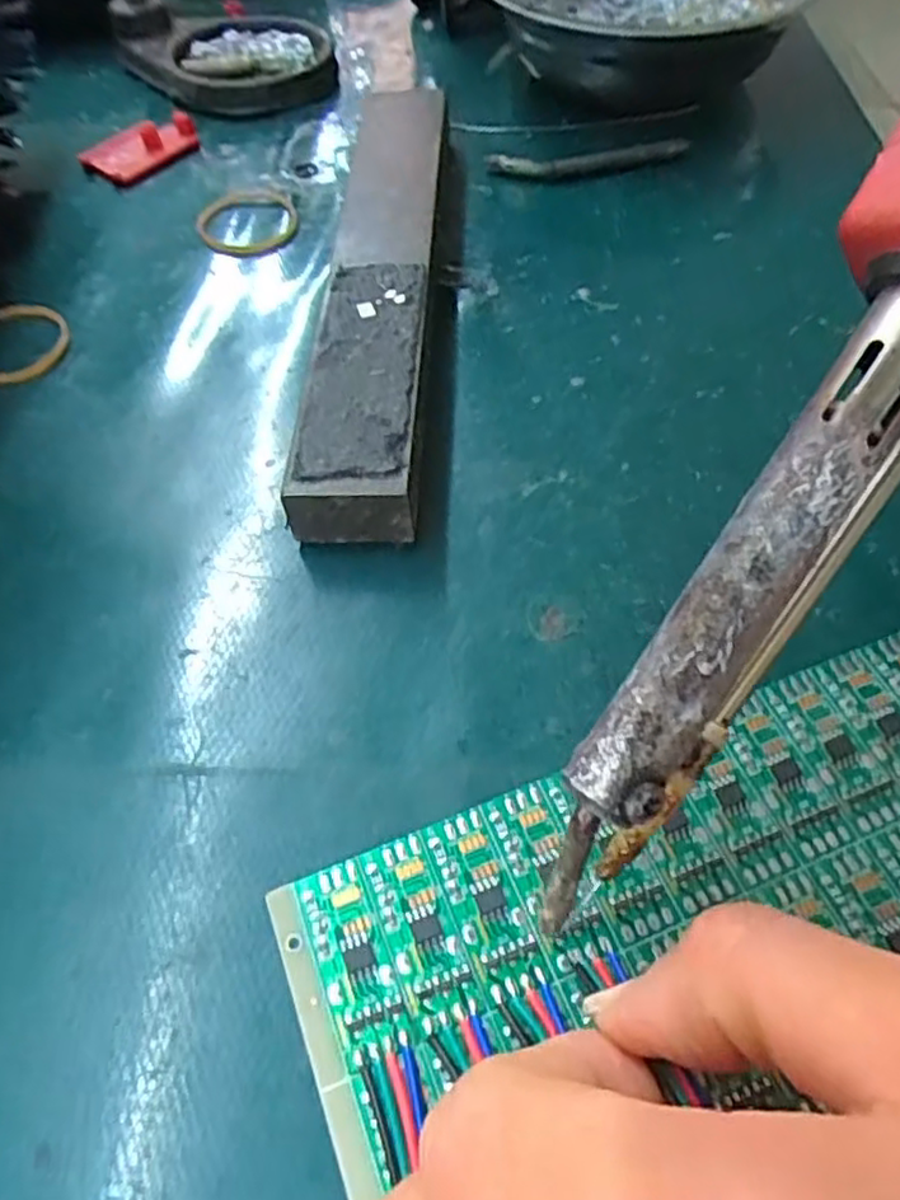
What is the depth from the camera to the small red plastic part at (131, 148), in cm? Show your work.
Edges: (86, 171), (192, 118)
Actual span across the view ≈ 4.5 cm
Apparent span = √((192 - 86)² + (171 - 118)²) = 119 px
Focal length ≈ 820 px
Depth = focal length · actual span / apparent span = 820 · 4.5 / 119 = 31.0 cm
